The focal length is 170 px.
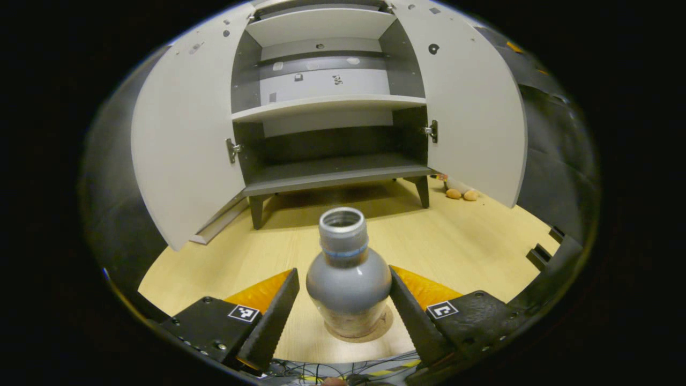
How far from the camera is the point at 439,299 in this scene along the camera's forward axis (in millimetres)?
76

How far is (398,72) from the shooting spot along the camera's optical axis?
395 mm

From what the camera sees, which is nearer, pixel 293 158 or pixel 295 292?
pixel 295 292

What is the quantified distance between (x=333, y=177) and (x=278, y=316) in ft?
0.974

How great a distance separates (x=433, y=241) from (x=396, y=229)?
88 millimetres

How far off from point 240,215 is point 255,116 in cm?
34.4

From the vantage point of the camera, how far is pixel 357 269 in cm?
9.3

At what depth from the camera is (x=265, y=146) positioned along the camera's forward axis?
1.705ft

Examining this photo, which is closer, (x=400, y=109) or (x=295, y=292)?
(x=295, y=292)

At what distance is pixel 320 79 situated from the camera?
1.548ft

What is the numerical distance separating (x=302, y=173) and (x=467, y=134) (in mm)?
364

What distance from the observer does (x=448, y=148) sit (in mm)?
280

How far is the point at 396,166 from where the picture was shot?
37.8cm

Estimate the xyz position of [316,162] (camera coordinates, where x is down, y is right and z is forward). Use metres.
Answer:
(-0.111, -0.077, 0.490)

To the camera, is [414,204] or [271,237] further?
[414,204]

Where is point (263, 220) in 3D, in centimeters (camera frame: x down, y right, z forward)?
(7.7, -22.0, 44.0)

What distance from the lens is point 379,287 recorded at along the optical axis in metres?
0.094

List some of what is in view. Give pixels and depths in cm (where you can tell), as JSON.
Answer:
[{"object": "round cork coaster", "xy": [377, 329]}, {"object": "cabinet", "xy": [327, 106]}, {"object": "grey bottle", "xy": [348, 279], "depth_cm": 9.0}, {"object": "table", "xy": [461, 236], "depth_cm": 29.2}]
